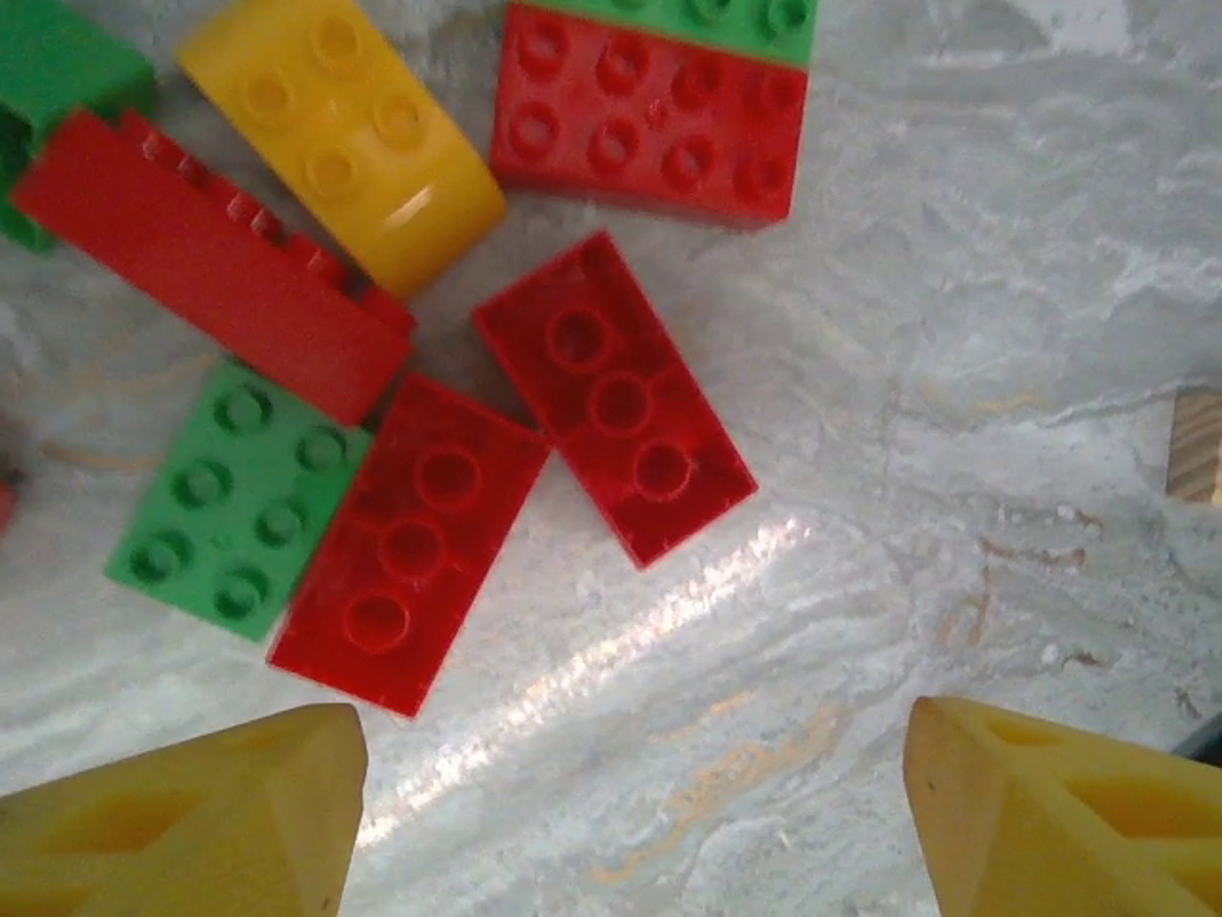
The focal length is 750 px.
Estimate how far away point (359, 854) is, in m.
0.177
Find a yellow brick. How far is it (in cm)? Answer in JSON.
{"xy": [302, 75], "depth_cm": 13.6}
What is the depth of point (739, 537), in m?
0.188
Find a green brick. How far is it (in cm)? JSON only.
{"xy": [252, 482], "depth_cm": 14.3}
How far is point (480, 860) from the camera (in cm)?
18.4
